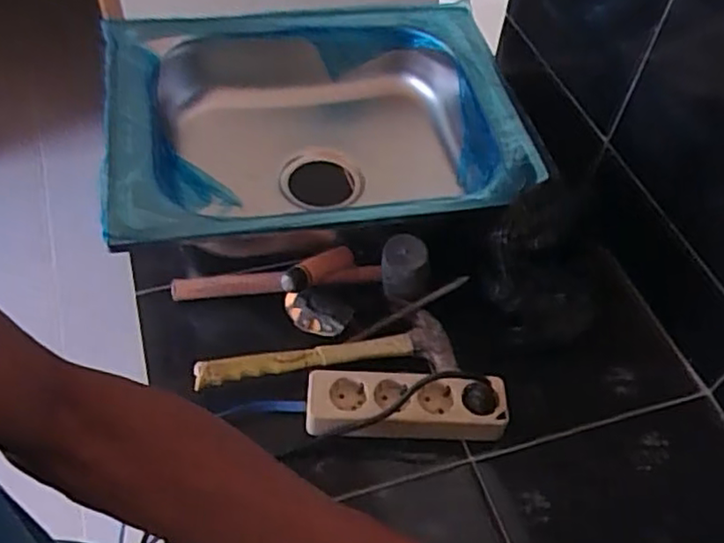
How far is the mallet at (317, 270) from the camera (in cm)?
73.8
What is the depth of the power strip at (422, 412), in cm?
67.4
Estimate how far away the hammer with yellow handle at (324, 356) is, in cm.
70.2
